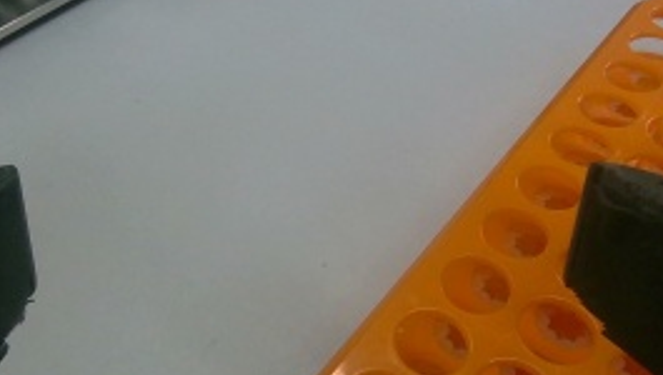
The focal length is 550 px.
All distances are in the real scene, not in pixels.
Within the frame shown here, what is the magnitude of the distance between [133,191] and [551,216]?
0.18 metres

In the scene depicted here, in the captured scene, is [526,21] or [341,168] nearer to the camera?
[341,168]

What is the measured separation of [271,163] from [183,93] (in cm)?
8.0

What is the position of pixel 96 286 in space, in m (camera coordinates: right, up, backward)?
(-0.099, -0.042, -0.218)

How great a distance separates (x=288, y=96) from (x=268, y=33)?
66 millimetres

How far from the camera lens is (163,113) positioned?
29.2cm

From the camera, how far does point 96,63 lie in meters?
0.33

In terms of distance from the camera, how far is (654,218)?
0.243 feet

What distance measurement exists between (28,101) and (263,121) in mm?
150

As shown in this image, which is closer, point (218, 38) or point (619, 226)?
point (619, 226)

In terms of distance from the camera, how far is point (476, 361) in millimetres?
142

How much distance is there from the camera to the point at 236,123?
28.3 centimetres

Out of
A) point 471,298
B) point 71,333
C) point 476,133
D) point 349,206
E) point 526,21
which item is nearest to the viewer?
point 471,298

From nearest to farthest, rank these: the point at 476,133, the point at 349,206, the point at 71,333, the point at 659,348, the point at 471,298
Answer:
1. the point at 659,348
2. the point at 471,298
3. the point at 71,333
4. the point at 349,206
5. the point at 476,133

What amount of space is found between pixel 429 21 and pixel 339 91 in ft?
0.27

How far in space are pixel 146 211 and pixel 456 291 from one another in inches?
5.89

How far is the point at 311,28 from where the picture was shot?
1.115ft

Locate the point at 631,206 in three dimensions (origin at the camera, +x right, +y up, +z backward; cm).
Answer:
(3.9, -0.2, -7.7)

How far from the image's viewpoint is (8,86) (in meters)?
0.32

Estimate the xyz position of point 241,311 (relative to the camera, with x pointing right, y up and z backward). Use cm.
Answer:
(-3.5, -4.8, -20.8)

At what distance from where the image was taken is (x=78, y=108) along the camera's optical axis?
0.30m

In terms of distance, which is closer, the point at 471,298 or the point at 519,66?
the point at 471,298

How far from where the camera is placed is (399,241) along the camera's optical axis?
22.8cm
